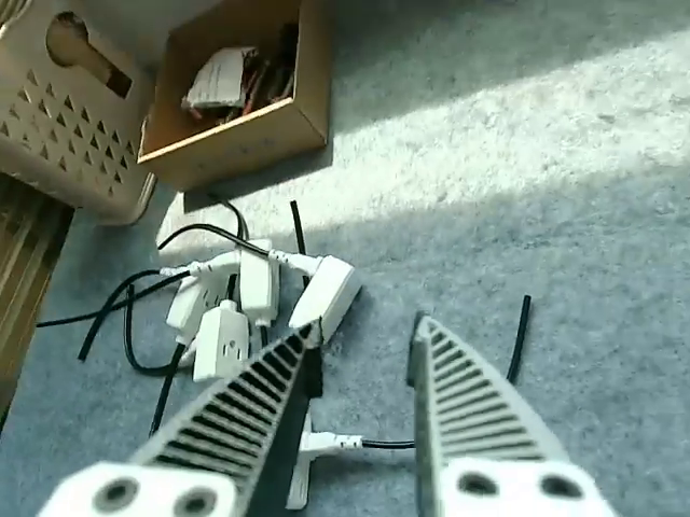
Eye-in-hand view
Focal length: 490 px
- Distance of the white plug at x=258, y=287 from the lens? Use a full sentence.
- In this image, the depth of the white plug at x=258, y=287 is roughly 31.0 cm.
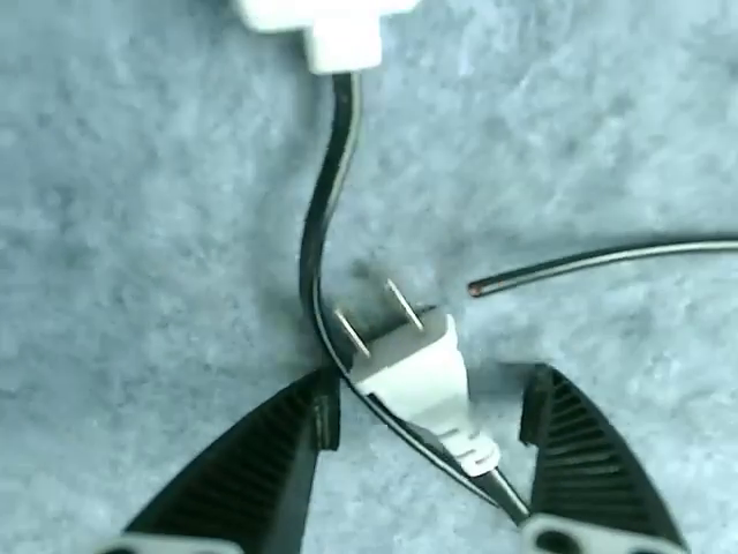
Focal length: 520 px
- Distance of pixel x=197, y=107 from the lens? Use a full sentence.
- In this image, the depth of pixel x=197, y=107 is roughly 9.7 cm.
